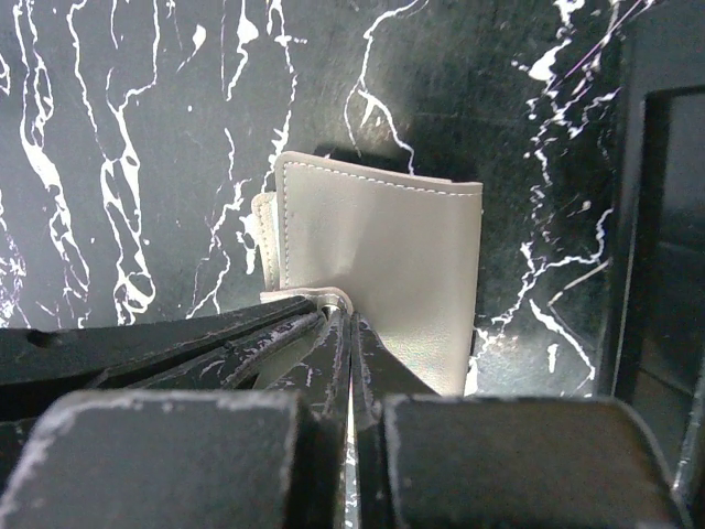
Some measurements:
| depth to the point at (166, 263) (centimeters) | 20.4 |
| depth to the point at (508, 186) (centimeters) | 13.1 |
| depth to the point at (316, 90) (centimeters) | 14.5 |
| depth to the point at (257, 247) (centimeters) | 17.8 |
| depth to the point at (154, 105) (centimeters) | 17.4 |
| depth to the point at (235, 463) (centimeters) | 3.1 |
| camera range to the point at (366, 367) (centimeters) | 9.5 |
| 3D distance between the point at (235, 463) and the point at (316, 90) (centimeters) | 13.6 |
